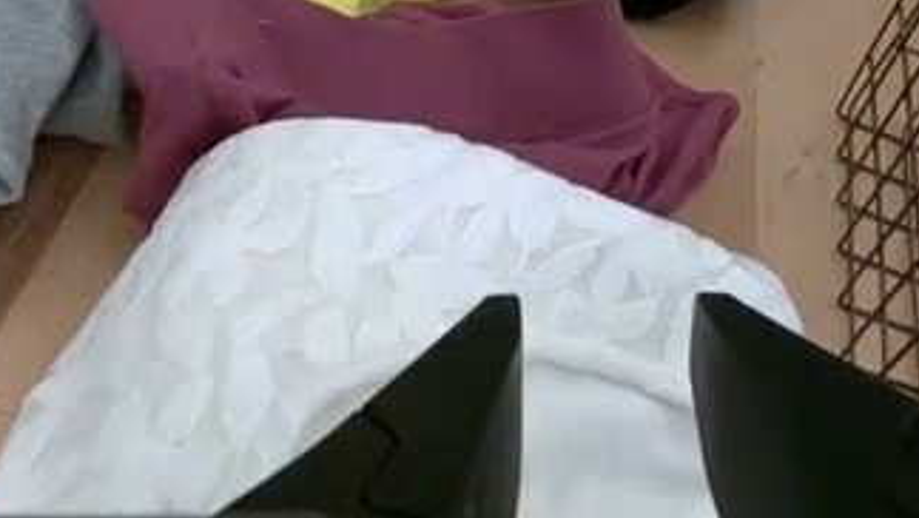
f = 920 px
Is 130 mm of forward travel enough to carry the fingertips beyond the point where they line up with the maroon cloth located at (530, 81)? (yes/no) No.
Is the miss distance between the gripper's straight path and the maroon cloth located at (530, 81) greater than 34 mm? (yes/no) No.
